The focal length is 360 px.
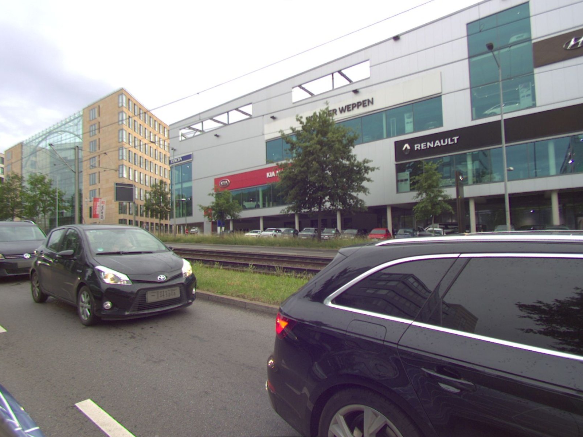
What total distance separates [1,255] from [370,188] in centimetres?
3304

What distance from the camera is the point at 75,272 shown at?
553cm

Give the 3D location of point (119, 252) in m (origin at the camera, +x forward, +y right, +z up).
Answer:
(6.86, -3.24, -0.62)

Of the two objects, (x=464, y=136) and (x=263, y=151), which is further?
(x=263, y=151)

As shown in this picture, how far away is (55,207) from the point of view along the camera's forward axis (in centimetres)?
6934

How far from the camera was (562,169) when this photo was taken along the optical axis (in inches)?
1106

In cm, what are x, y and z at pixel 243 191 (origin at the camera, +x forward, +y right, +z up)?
(5037, -662, 371)

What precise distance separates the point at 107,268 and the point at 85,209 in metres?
76.6

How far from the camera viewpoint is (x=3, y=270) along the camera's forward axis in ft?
30.3

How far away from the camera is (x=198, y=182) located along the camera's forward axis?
56628 millimetres

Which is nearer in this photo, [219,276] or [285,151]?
[219,276]

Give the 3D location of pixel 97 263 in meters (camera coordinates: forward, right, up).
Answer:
(5.38, -2.87, -0.65)

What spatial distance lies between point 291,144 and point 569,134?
21344 millimetres

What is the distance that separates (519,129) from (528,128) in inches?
25.6

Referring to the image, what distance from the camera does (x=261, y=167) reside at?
48184 millimetres

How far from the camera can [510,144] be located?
30220 mm

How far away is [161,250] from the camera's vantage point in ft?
21.9

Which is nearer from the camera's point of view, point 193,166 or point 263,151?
point 263,151

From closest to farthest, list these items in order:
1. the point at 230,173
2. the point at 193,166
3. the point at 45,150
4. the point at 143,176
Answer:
the point at 45,150 → the point at 230,173 → the point at 193,166 → the point at 143,176

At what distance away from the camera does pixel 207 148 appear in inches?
2186

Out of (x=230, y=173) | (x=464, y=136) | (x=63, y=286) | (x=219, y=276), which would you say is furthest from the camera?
(x=230, y=173)

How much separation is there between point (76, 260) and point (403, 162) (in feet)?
112

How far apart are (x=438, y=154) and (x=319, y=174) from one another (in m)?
13.3
